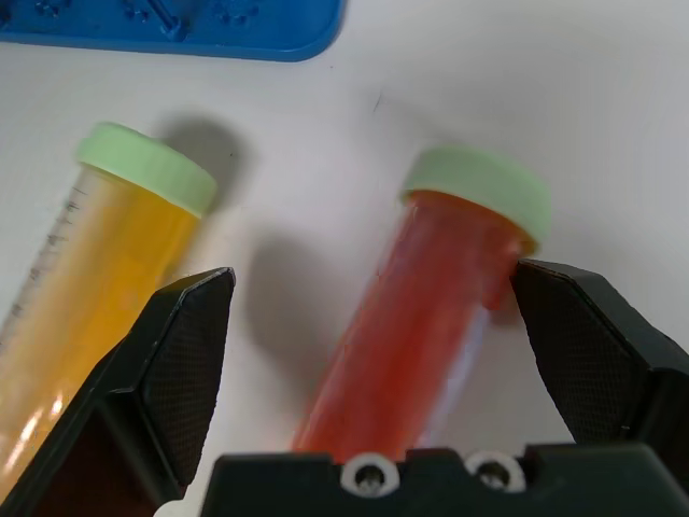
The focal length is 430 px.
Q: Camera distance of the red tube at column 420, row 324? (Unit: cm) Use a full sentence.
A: The red tube at column 420, row 324 appears at a camera distance of 9.1 cm.
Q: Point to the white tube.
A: I can't find the white tube in this picture.
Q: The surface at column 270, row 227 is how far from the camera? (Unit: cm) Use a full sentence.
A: Measured from the camera, the surface at column 270, row 227 is 12.3 cm away.
